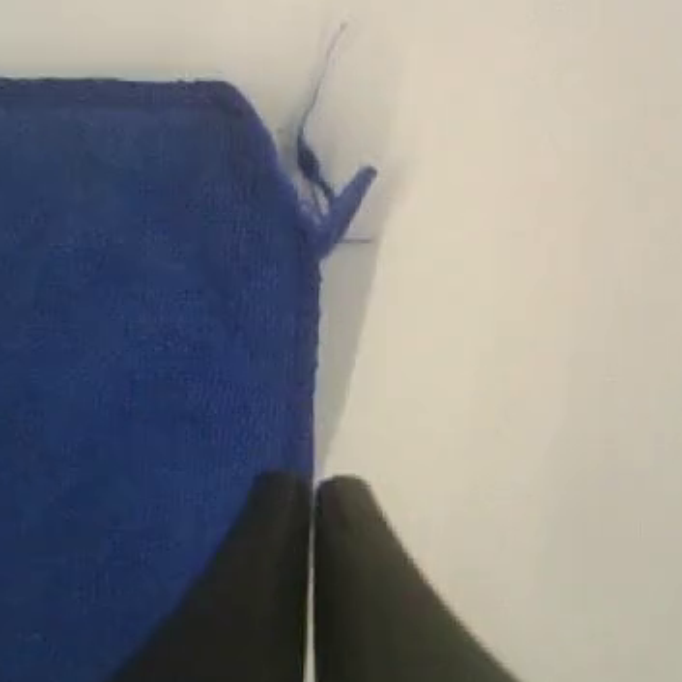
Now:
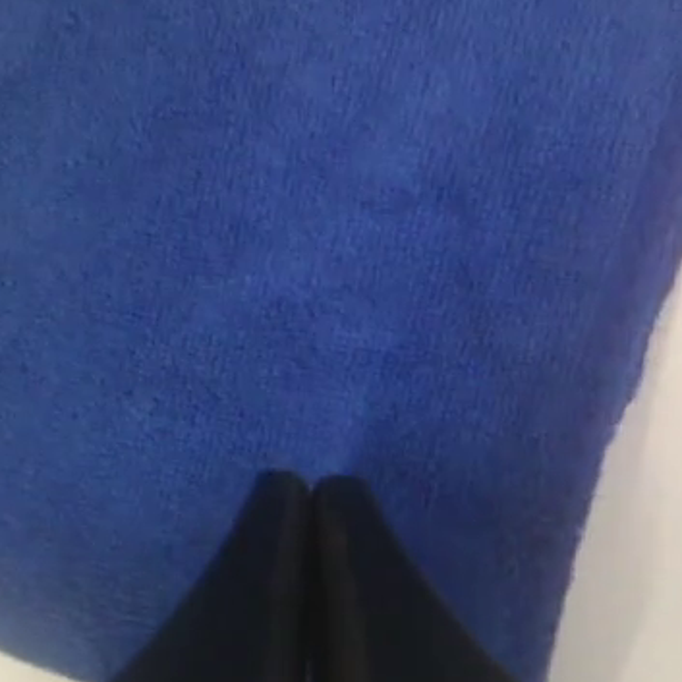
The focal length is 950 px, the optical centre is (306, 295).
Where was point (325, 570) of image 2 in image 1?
on the gripper
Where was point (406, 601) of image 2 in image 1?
on the gripper
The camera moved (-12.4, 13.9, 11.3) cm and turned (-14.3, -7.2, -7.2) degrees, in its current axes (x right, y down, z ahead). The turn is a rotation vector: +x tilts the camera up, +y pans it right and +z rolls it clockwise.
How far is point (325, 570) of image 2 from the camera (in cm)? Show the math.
Match in image 1: it moves with the camera, so can't triangulate
Depth by eye ≈ 9.2 cm
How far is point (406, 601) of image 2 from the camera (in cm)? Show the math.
Match in image 1: it moves with the camera, so can't triangulate
Depth by eye ≈ 8.6 cm
